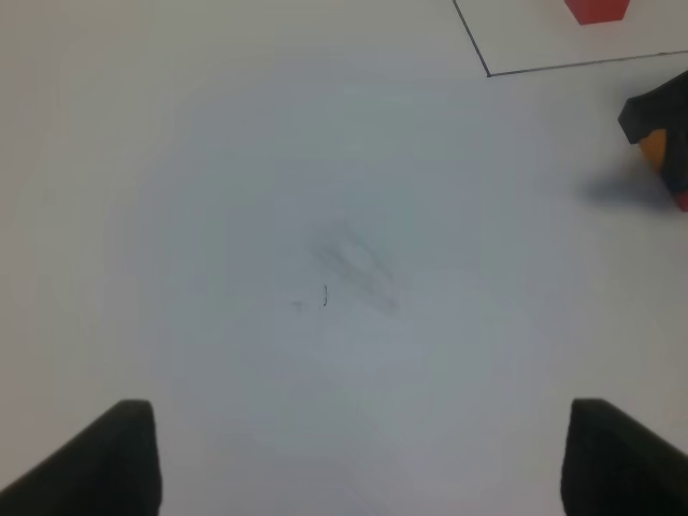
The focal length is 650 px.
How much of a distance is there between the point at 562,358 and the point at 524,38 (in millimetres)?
297

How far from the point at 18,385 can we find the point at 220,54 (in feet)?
0.986

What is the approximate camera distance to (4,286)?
0.409 metres

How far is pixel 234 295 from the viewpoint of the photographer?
0.408 m

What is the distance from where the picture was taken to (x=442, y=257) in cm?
42.6

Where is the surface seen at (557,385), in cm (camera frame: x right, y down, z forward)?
(11.9, 7.1, 37.7)

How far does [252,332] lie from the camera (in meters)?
0.393

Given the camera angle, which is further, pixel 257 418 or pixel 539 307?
pixel 539 307

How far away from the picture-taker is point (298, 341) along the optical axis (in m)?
0.390

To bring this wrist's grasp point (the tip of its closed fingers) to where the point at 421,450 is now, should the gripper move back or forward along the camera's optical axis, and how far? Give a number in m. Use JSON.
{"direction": "forward", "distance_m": 0.231}

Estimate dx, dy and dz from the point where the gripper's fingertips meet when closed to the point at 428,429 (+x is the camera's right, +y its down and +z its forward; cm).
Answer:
(4.0, 6.2, 23.8)

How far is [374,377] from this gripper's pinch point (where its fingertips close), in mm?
258

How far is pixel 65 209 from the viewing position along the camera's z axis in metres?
0.443

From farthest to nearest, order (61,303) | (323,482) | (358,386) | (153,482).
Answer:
1. (61,303)
2. (358,386)
3. (323,482)
4. (153,482)

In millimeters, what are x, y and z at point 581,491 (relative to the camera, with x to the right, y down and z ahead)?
(41, 40, 116)

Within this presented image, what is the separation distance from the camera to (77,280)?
412mm

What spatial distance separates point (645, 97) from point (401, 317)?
197 mm

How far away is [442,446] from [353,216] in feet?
0.541

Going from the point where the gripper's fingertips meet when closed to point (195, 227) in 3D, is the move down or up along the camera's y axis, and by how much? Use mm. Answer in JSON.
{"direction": "up", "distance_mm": 53}

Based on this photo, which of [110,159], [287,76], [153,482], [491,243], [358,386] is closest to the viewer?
[153,482]

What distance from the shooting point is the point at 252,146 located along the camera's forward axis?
0.478 meters

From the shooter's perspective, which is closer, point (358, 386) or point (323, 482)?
point (323, 482)

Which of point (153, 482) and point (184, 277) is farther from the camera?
point (184, 277)

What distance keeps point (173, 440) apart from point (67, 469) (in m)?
0.278

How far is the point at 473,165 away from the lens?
47.2 centimetres

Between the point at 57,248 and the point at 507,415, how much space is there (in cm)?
29.9

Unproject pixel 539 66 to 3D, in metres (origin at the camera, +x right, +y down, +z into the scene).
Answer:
(0.154, -0.159, 0.533)
